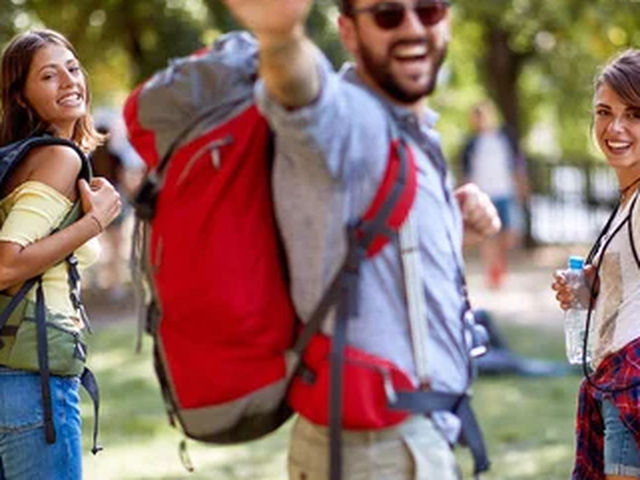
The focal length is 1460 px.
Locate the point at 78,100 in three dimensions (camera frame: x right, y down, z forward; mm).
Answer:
(-644, -373, 3987)

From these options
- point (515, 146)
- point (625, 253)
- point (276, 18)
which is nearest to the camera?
point (276, 18)

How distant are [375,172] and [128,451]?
6.65 metres

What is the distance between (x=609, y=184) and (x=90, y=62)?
10.5 m

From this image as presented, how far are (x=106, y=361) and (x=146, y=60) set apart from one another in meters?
5.36

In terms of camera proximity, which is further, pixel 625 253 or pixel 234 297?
pixel 625 253

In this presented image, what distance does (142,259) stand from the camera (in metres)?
3.13

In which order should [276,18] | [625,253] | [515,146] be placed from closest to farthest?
[276,18] → [625,253] → [515,146]

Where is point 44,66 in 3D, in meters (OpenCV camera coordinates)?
(-0.73, -0.46, 3.97)

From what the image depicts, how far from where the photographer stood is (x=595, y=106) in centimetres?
395

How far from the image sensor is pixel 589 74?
81.6ft

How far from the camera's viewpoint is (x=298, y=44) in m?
2.65

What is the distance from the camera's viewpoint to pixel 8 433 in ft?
12.4

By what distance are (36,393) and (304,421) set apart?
104 centimetres

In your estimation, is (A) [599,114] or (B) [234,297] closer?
(B) [234,297]

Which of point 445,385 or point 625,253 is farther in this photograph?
point 625,253

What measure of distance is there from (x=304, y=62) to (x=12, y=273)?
4.67 feet

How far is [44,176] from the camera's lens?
387 cm

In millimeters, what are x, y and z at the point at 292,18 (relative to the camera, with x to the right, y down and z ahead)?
(-49, -396, 2642)

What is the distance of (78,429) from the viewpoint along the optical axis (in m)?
3.89

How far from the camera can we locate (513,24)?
20245mm

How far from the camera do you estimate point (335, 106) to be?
2.73 meters

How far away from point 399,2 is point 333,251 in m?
0.52
